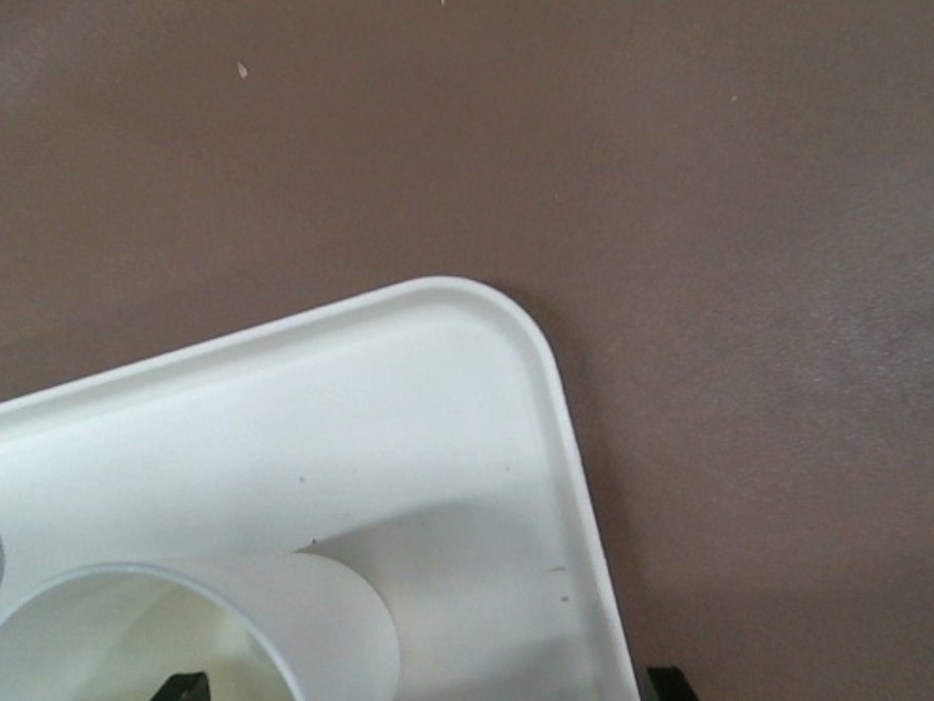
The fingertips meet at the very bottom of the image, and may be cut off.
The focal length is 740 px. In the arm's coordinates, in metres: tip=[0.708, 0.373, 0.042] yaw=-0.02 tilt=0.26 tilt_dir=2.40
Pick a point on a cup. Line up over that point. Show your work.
Cup: at (288, 635)
Spot straight below the gripper: (465, 638)
Offset right in the image ≈ -0.020 m
Offset up in the image ≈ 0.016 m
Image right, in the arm's axes = (cos(yaw), sin(yaw)) = (cos(-0.02), sin(-0.02)) = (1.000, -0.020)
Image up, in the arm's axes = (-sin(yaw), cos(yaw)) = (0.020, 1.000)
Move = offset right × image right + offset up × image up = -0.020 × (1.000, -0.020) + 0.016 × (0.020, 1.000) = (-0.020, 0.016) m
Target = tip + move = (0.708, 0.373) + (-0.020, 0.016) = (0.688, 0.389) m
Length of the move = √((-0.020)² + 0.016²) = 0.026 m
Lined up before the move (within 0.02 m)? 0.026 ≥ 0.02, so no
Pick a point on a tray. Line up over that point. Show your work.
Tray: at (385, 431)
Spot straight below the gripper: (465, 638)
Offset right in the image ≈ -0.022 m
Offset up in the image ≈ 0.058 m
Image right, in the arm's axes = (cos(yaw), sin(yaw)) = (cos(-0.02), sin(-0.02)) = (1.000, -0.020)
Image up, in the arm's axes = (-sin(yaw), cos(yaw)) = (0.020, 1.000)
Move = offset right × image right + offset up × image up = -0.022 × (1.000, -0.020) + 0.058 × (0.020, 1.000) = (-0.021, 0.058) m
Target = tip + move = (0.708, 0.373) + (-0.021, 0.058) = (0.687, 0.431) m
Length of the move = √((-0.021)² + 0.058²) = 0.062 m
Lined up before the move (within 0.02 m)? 0.062 ≥ 0.02, so no
